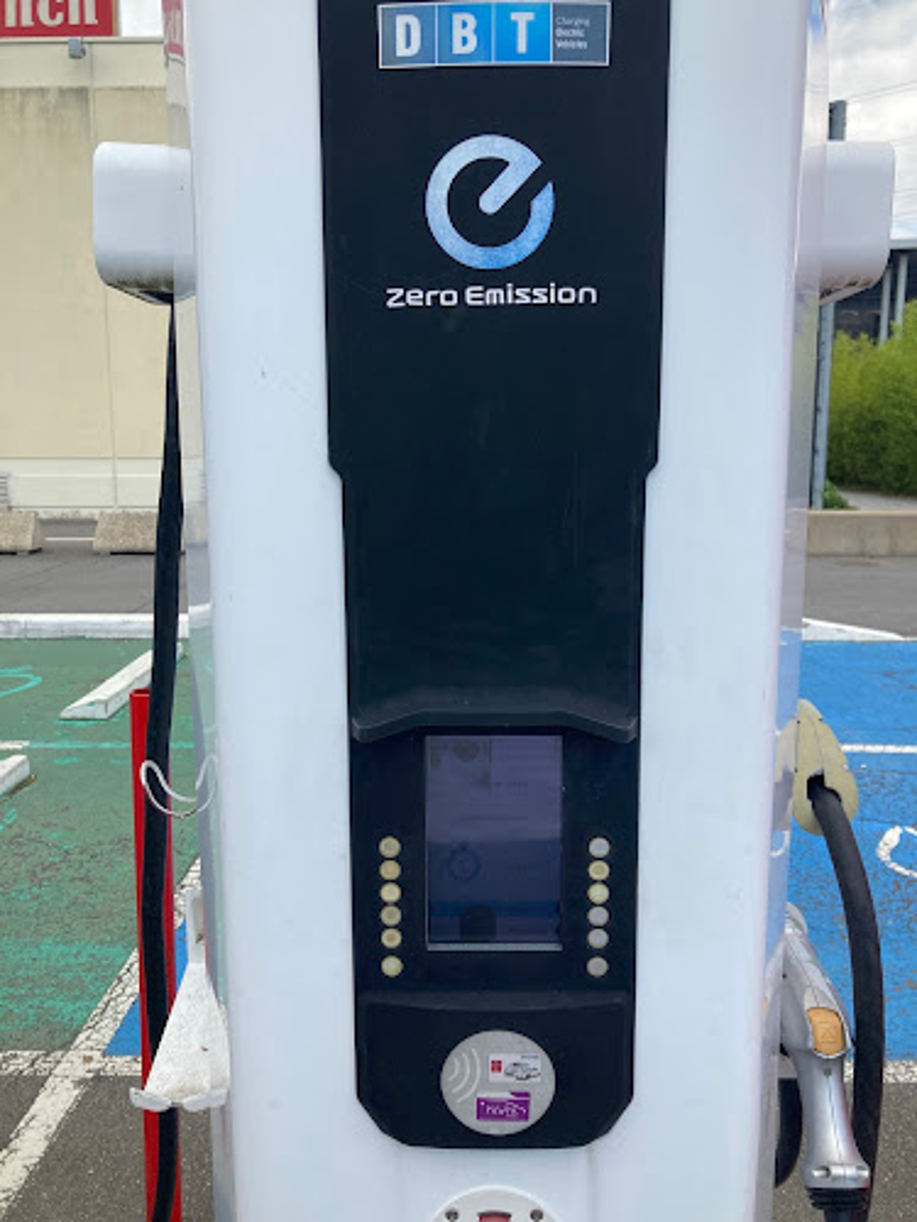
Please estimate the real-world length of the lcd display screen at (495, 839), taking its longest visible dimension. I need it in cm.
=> 18.5 cm
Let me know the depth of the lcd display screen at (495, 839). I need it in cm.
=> 165.5 cm
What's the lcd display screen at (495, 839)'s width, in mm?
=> 117 mm
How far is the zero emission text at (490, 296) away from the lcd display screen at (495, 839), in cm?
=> 47.6 cm
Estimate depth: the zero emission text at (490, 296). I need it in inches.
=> 61.3 in
